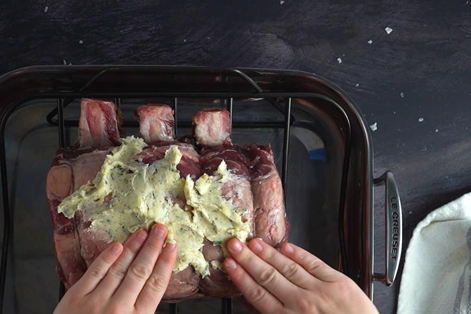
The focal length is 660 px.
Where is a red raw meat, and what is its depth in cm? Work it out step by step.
Location: (193, 164)
Edges: (46, 183), (282, 192)
Apparent size = sqrt((282 - 46)**2 + (192 - 183)**2) = 236 px
Real size ~ 21.4 cm
Depth = focal length * real size / apparent size = 660 * 21.4 / 236 = 59.8 cm
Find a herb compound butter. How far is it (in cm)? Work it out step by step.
Location: (158, 203)
Edges: (82, 186), (249, 225)
Apparent size = sqrt((249 - 82)**2 + (225 - 186)**2) = 171 px
Real size ~ 15.0 cm
Depth = focal length * real size / apparent size = 660 * 15.0 / 171 = 57.9 cm
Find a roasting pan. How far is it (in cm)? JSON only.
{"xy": [49, 123], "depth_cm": 68.7}
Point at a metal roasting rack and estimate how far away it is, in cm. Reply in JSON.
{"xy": [226, 304], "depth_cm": 65.4}
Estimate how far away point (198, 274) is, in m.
0.58
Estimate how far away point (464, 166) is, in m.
0.70
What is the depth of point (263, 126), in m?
0.68
